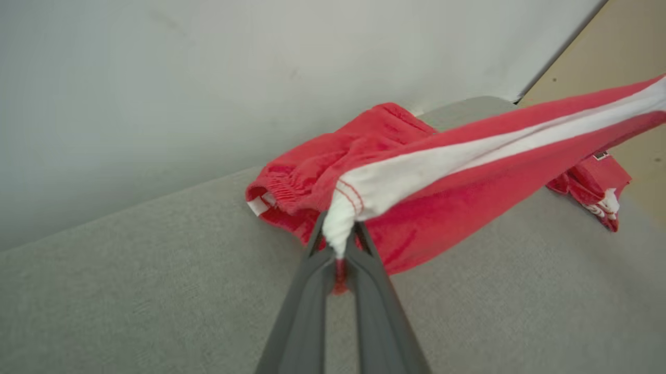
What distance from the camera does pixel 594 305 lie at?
0.26 metres

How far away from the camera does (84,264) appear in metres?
0.19

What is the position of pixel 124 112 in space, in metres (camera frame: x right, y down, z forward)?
(-0.267, -0.108, 0.315)

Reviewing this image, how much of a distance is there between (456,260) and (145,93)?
414mm

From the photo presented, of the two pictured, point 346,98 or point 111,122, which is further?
point 346,98

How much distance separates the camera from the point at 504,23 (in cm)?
64.1

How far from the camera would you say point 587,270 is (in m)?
0.29

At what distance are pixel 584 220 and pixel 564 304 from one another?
16.6 centimetres

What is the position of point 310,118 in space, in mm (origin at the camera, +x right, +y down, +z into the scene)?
(-47, -159, 516)

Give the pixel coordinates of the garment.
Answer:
[468, 171]

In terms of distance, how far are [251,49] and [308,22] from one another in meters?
0.09

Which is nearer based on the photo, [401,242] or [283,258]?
[401,242]

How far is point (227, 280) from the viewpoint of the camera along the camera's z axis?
0.20 meters

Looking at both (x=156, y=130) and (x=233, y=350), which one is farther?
(x=156, y=130)

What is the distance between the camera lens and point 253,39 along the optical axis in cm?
33.9

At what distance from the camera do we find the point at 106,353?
156 millimetres

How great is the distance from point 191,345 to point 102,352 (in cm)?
5.6

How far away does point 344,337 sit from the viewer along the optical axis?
188mm
